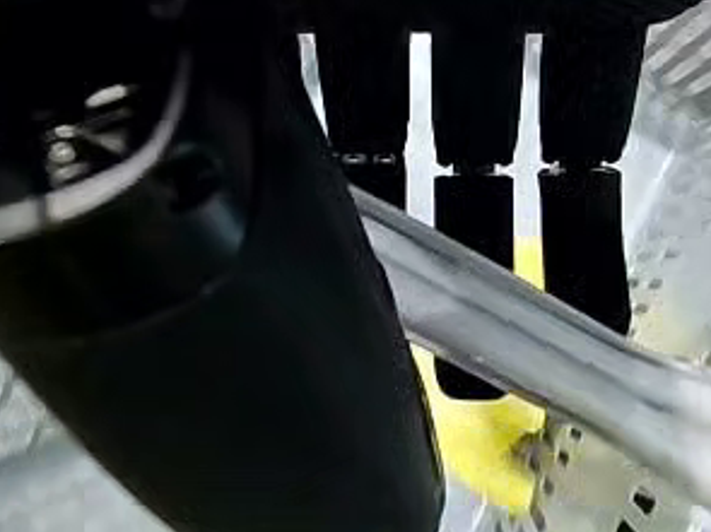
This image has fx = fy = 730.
Going by depth from the camera, is point (328, 521) the nearer one relative to point (54, 497)?
Options: No | Yes
Yes
Which of the two, point (206, 446) or point (666, 427), is further from the camera?
Options: point (206, 446) | point (666, 427)
point (666, 427)
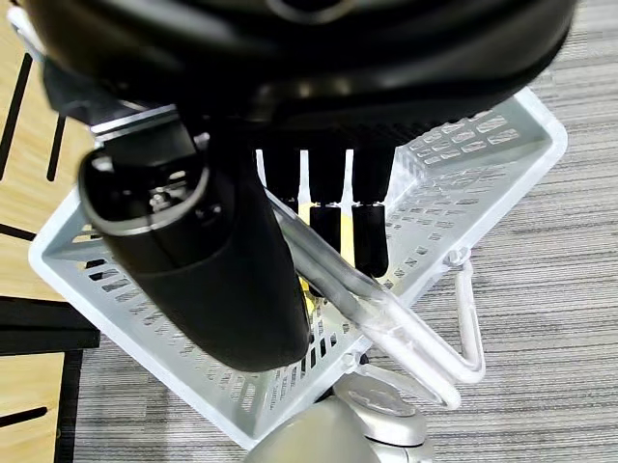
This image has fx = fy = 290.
Going by depth from the camera, is point (462, 135) the nearer one relative to point (515, 393)?
Options: No | Yes
Yes
Which of the two, point (429, 103) or point (111, 270), is further from the camera?
Options: point (429, 103) | point (111, 270)
point (111, 270)
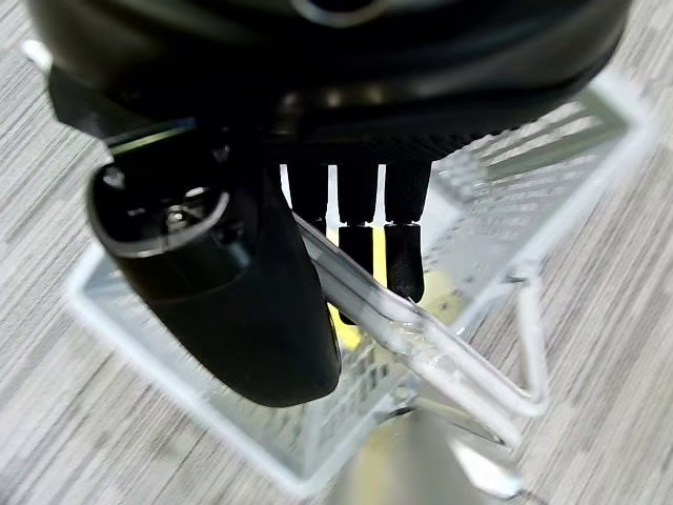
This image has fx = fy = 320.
Going by depth from the camera, is point (33, 270) the nearer one relative to point (116, 482)?
Options: Yes | No
No
Which of the two, point (428, 136) or point (629, 241), is further from the camera?
Options: point (629, 241) | point (428, 136)
point (629, 241)
